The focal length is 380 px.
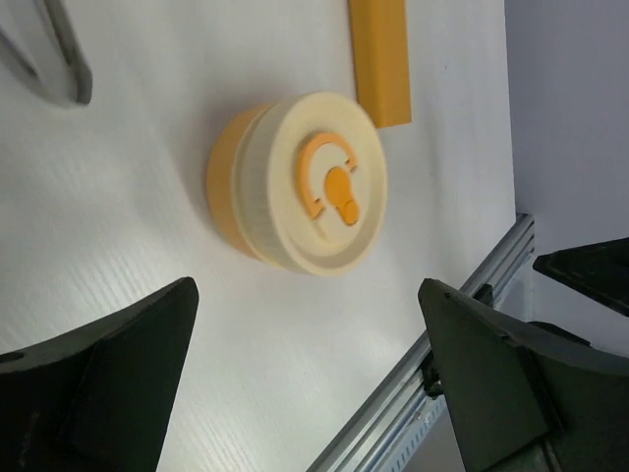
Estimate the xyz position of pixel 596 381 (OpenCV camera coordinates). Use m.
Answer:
(0.044, 0.022, 0.059)

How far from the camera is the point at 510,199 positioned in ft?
2.091

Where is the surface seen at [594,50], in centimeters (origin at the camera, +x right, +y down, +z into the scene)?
(39.3, -26.7, 53.6)

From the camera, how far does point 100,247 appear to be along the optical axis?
0.215m

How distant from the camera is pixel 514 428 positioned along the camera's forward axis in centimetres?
8.2

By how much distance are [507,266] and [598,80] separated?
312 mm

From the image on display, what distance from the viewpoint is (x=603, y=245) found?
0.244 meters

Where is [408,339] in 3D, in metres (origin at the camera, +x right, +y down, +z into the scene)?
(0.113, 0.123, 0.468)

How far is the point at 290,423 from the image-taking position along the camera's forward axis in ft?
1.125

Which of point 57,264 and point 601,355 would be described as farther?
point 57,264

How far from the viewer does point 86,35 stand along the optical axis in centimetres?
19.6

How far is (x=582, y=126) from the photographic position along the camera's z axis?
0.589 m

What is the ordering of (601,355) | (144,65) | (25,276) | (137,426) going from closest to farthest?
1. (601,355)
2. (137,426)
3. (25,276)
4. (144,65)

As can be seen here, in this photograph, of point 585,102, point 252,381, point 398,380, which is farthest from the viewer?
point 585,102

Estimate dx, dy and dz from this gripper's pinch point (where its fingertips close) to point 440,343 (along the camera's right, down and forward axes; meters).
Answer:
(0.045, 0.016, -0.019)

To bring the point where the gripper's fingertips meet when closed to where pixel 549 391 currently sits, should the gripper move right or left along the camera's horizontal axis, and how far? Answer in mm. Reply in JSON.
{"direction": "right", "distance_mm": 45}

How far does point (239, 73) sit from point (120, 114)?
8.6cm

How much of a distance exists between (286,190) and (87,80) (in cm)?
11.4

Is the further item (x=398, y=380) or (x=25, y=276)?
(x=398, y=380)

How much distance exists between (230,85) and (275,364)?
21.9cm

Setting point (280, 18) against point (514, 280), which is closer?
point (280, 18)

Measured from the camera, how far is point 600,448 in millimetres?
61

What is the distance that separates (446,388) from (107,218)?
0.194 metres

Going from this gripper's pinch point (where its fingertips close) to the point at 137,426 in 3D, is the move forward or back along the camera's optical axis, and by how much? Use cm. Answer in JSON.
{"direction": "back", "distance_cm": 5.0}

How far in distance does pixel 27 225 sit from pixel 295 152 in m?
0.143

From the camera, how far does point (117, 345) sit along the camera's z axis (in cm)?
8.9

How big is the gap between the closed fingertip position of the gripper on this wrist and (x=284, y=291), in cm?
17.0
